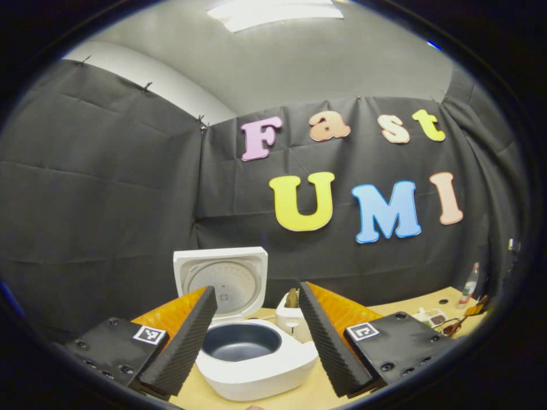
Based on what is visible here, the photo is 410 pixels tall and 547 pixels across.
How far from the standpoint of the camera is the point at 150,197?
848 millimetres

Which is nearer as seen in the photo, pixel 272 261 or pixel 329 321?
pixel 329 321

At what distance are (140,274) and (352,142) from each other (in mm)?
1414

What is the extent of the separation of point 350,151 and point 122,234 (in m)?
1.288

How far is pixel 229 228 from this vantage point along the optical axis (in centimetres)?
107.6

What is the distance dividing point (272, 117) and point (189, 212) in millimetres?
974

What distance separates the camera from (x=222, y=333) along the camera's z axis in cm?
40.2

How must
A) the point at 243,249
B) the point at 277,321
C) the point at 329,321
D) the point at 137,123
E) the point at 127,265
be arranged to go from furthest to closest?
the point at 137,123, the point at 127,265, the point at 277,321, the point at 243,249, the point at 329,321

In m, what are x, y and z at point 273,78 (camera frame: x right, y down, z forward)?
(0.077, -2.205, 2.152)

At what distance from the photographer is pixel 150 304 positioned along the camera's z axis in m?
0.674

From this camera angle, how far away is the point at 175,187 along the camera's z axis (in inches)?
41.45

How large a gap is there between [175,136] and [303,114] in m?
0.912

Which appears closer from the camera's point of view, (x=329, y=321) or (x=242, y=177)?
(x=329, y=321)

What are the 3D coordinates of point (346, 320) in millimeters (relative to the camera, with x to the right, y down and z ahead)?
(47, 78, 82)

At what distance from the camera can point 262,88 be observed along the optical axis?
2427 mm

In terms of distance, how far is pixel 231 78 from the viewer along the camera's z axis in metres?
2.184

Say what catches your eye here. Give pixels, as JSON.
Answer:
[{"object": "white rice cooker", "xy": [253, 369]}]

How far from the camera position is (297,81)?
2.150 metres
